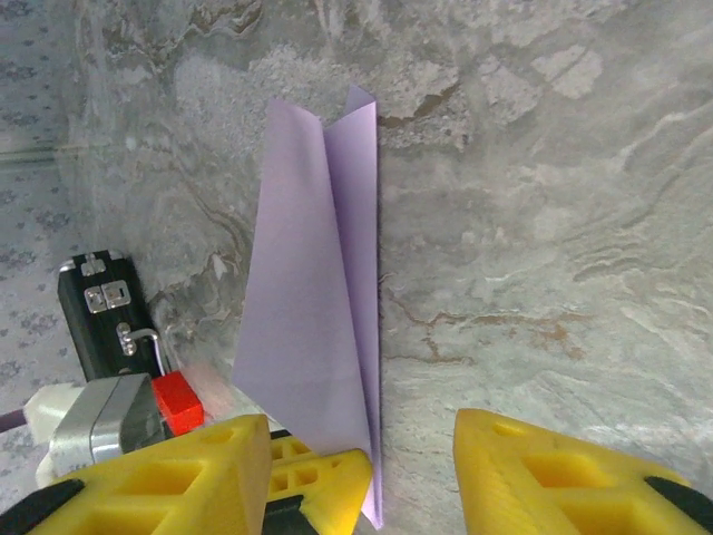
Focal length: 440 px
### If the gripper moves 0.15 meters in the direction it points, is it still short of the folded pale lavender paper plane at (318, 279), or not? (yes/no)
no

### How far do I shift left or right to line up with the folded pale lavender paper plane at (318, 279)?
0.017 meters left

